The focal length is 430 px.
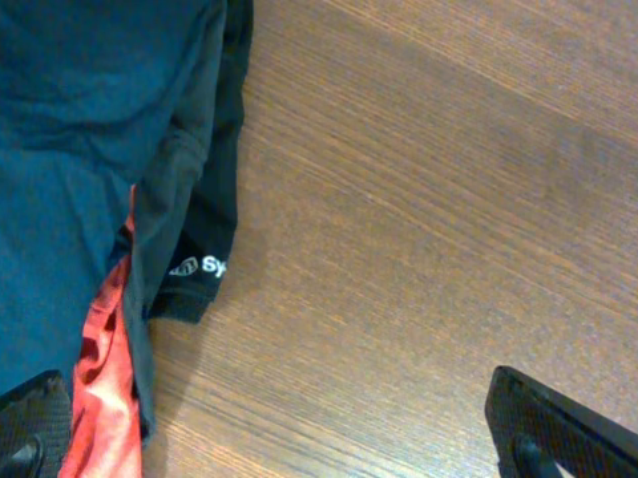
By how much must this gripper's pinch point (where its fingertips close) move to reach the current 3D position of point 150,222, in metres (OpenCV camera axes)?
(-0.081, -0.043, 0.129)

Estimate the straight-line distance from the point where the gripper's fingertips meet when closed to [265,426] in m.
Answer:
0.193

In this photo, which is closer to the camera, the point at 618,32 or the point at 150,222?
the point at 150,222

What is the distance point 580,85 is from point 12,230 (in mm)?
339

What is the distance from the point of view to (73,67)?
20.4 cm

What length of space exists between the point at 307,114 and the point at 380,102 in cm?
4.7

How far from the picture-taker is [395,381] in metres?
0.273

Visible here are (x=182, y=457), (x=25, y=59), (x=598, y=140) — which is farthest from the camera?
(x=598, y=140)

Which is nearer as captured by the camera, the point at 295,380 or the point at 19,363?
the point at 19,363

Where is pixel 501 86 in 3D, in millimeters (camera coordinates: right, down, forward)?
(115, -96, 282)

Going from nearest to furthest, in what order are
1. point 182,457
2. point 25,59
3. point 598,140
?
point 25,59, point 182,457, point 598,140

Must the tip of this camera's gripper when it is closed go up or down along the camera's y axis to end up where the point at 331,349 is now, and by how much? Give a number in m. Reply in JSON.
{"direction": "down", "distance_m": 0.035}

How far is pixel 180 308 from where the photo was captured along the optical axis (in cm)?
23.7

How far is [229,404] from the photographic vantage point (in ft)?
0.872

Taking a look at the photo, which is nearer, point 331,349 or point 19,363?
point 19,363

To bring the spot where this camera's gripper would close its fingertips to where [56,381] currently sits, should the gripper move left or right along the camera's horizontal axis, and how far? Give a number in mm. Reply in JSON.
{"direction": "left", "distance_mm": 46}

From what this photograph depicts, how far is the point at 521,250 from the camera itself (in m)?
0.280

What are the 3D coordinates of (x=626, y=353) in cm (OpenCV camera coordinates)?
(19.0, 7.1, 28.2)

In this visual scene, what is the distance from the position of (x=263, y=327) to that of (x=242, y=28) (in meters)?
0.187

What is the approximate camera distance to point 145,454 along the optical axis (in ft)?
0.858

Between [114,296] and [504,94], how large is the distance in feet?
0.870

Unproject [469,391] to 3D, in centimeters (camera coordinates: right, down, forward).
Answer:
(9.3, 9.4, 27.5)

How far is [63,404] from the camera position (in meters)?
0.089

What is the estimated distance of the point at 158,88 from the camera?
0.221m

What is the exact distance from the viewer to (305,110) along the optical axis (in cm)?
27.4

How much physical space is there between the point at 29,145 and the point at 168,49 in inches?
3.36

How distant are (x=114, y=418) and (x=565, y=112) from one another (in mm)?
332
